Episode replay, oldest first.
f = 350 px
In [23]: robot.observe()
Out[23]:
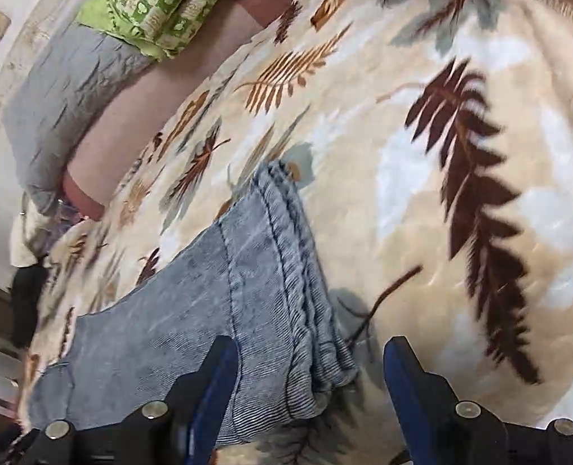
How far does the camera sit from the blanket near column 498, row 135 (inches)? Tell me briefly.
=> 6.0 in, roughly.
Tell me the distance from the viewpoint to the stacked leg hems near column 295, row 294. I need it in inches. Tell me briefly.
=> 6.9 in from the camera.
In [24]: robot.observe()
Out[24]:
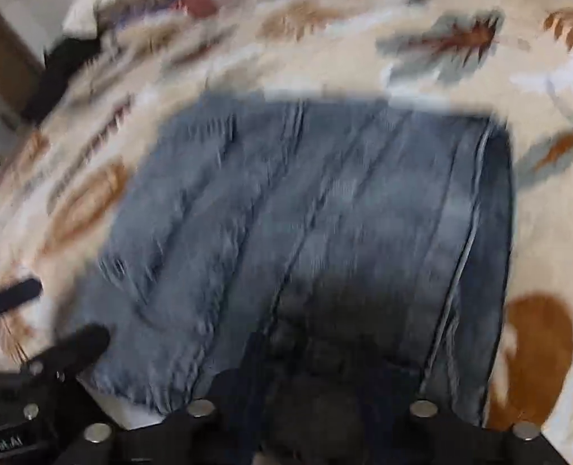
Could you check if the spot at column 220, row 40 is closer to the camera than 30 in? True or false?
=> True
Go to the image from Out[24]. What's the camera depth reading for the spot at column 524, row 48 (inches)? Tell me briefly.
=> Roughly 8.8 in from the viewpoint.
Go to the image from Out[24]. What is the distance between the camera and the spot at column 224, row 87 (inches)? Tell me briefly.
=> The spot at column 224, row 87 sits about 14.3 in away.
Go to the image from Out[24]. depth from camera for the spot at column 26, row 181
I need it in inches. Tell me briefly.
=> Maybe 20.0 in.
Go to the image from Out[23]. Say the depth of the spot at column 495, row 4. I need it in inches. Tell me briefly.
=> The spot at column 495, row 4 sits about 7.4 in away.
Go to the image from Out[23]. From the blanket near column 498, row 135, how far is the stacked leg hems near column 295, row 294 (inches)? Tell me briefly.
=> approx 5.4 in
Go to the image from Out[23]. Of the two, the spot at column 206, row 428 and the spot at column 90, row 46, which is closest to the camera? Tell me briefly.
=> The spot at column 206, row 428 is nearer the lens.
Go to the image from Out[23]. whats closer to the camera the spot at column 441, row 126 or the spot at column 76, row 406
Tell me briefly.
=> The spot at column 441, row 126 sits closer.
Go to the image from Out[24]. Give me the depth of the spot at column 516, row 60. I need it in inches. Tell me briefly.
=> The camera is 8.7 in from the spot at column 516, row 60.
